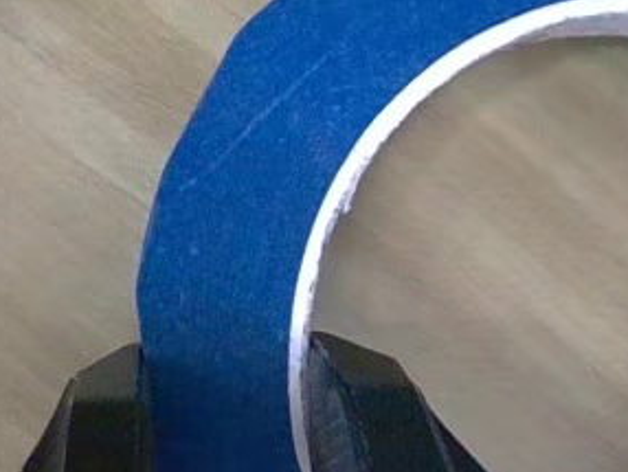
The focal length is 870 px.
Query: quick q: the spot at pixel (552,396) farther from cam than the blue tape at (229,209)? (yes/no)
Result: Yes.
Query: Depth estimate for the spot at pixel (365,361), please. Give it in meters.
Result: 0.093 m.
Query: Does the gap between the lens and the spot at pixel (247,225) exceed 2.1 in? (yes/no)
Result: Yes.
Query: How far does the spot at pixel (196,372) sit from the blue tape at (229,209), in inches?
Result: 0.7 in.
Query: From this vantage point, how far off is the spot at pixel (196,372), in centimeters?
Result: 9.6 cm.
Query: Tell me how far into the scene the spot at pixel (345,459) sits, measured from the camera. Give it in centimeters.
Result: 8.1 cm.
